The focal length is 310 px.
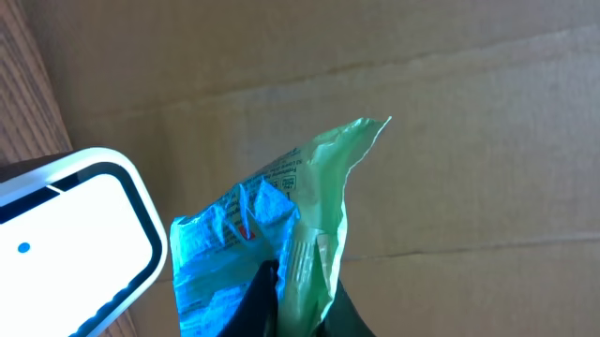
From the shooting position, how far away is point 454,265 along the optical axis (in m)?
0.230

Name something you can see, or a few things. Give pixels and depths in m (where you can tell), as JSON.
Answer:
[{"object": "crinkled packet", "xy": [272, 225]}, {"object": "scanner", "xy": [71, 238], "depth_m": 0.140}]

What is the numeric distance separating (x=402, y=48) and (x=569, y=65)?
0.338 ft

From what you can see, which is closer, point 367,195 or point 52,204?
point 52,204

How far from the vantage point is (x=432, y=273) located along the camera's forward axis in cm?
23.4

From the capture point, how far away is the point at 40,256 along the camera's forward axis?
0.130 m

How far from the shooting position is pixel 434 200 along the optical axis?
22.2 centimetres

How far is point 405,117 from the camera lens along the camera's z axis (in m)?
0.212

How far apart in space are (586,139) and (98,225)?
29.6cm

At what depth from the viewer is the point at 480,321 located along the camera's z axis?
0.778 ft

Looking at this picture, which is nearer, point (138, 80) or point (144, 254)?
point (144, 254)

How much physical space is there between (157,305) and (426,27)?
0.317 m

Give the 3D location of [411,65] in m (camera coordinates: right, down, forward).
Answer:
(0.077, -0.068, 0.204)

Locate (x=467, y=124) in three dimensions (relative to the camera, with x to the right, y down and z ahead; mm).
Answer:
(116, -29, 207)

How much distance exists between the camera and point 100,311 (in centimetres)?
15.1

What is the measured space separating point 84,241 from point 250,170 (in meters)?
0.119

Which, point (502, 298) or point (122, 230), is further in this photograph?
point (502, 298)

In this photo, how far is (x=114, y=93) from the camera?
0.237 metres
